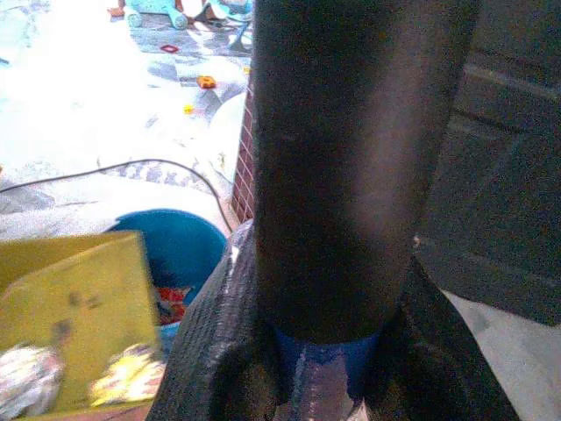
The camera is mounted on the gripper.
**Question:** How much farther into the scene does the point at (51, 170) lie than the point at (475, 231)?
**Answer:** 0.179 meters

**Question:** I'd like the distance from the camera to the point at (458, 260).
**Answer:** 0.925 meters

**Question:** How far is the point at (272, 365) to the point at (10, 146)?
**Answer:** 1.320 meters

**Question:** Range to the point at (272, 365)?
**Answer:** 0.061 meters

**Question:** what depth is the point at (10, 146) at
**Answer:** 1.072 meters

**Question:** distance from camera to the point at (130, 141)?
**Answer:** 1.189 meters

